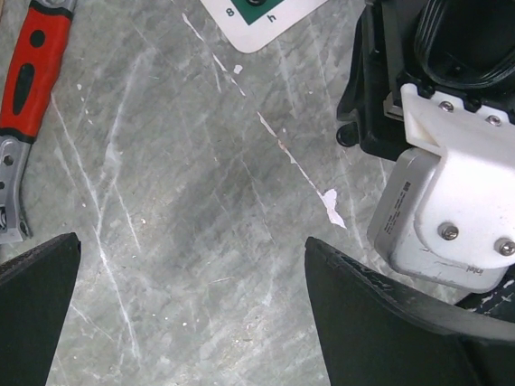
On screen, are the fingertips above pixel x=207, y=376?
yes
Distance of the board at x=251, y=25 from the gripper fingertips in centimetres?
22.5
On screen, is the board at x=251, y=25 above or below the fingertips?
above
